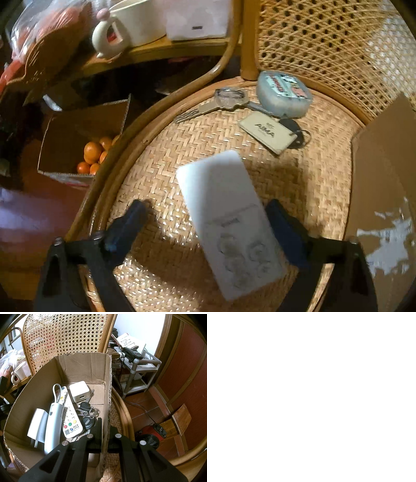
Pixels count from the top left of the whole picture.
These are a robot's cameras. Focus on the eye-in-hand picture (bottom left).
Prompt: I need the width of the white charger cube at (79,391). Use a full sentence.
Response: The true width of the white charger cube at (79,391) is 4.6 cm.

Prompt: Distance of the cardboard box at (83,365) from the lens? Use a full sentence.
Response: The cardboard box at (83,365) lies at roughly 19.9 cm from the camera.

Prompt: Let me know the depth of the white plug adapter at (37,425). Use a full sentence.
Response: Along the camera's viewing axis, the white plug adapter at (37,425) is 10.4 cm out.

